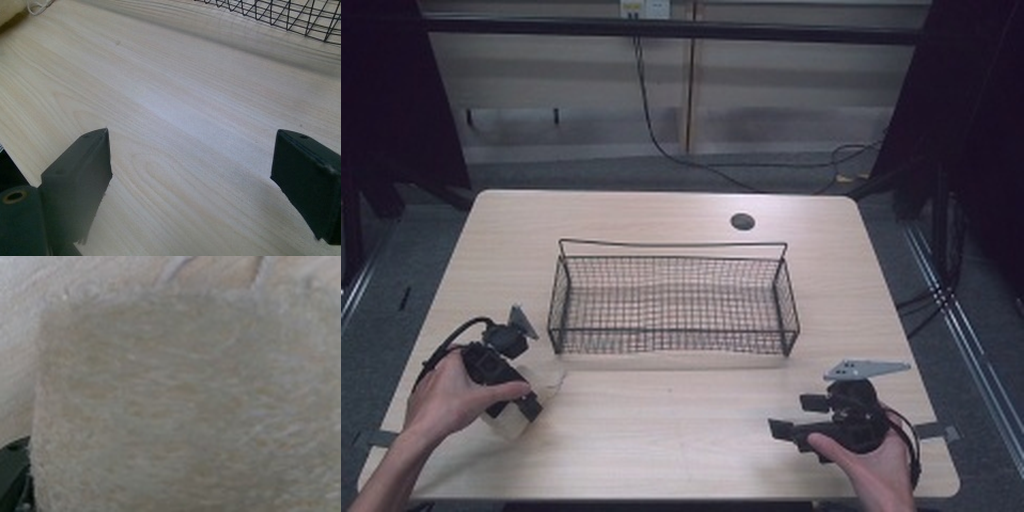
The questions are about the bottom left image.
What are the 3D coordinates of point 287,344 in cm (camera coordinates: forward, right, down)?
(6.2, 1.5, -0.5)

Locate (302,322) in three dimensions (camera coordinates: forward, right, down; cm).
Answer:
(6.3, 1.7, -0.8)

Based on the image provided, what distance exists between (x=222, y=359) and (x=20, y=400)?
0.066 metres

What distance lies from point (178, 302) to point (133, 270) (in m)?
0.053

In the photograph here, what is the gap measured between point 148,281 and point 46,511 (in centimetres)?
6.3

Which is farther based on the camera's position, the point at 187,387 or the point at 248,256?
the point at 248,256

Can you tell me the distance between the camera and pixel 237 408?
62mm

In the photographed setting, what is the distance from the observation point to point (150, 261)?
4.45 inches

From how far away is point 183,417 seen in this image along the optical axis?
0.062m

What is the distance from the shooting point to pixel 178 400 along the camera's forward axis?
0.203ft

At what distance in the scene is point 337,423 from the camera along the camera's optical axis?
6.4 centimetres

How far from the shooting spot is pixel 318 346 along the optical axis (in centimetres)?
6.3

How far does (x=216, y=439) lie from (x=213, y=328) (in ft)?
0.047

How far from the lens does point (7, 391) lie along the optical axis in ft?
0.363

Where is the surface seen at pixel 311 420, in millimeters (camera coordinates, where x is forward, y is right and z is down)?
(63, 19, 5)

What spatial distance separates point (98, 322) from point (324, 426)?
0.110ft

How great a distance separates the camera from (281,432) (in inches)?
2.45

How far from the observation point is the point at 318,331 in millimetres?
63

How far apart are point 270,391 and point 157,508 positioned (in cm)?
2.2
